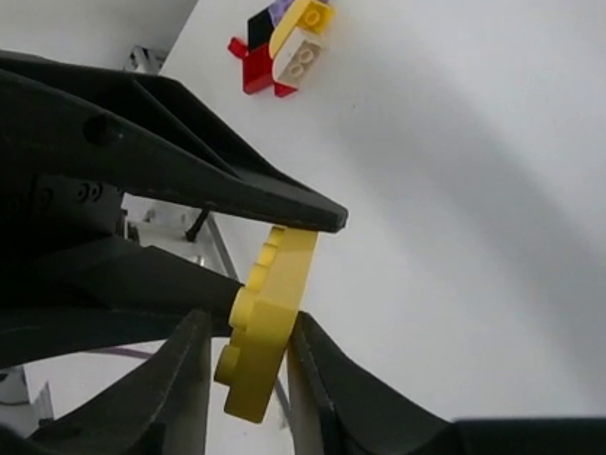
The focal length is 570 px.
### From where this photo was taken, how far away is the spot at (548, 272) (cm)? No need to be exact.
About 36 cm.

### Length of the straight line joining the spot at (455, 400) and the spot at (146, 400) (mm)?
Straight line: 345 mm.

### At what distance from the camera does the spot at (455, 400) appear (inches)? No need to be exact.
15 in, roughly.

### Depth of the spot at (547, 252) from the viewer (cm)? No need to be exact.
Its depth is about 36 cm.

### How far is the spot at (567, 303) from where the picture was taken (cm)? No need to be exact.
Looks like 35 cm.

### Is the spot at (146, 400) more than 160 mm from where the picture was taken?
nope

